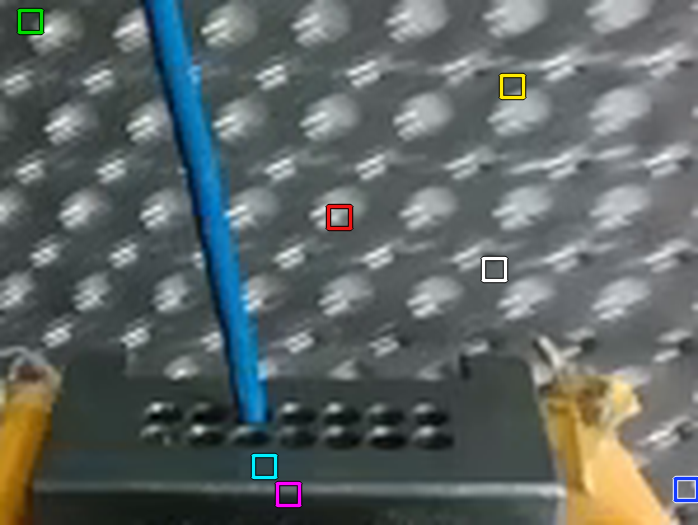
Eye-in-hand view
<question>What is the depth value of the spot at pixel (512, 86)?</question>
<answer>I'd estimate 292 mm.</answer>
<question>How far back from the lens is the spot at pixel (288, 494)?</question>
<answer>Estimated at 108 mm.</answer>
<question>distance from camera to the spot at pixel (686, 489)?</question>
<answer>About 305 mm from the camera.</answer>
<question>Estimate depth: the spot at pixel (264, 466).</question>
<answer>It's about 111 mm away.</answer>
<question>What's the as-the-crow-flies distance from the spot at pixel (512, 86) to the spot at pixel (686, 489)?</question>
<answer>Around 94 mm, point to point.</answer>
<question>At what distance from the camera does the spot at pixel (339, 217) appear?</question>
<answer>About 309 mm.</answer>
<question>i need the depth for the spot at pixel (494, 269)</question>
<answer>It's roughly 304 mm from the lens.</answer>
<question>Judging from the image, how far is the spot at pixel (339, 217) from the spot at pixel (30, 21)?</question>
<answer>Just about 80 mm.</answer>
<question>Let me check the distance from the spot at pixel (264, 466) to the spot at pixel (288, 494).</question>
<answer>Looks like 4 mm.</answer>
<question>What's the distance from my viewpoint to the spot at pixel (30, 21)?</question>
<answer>That's 312 mm.</answer>
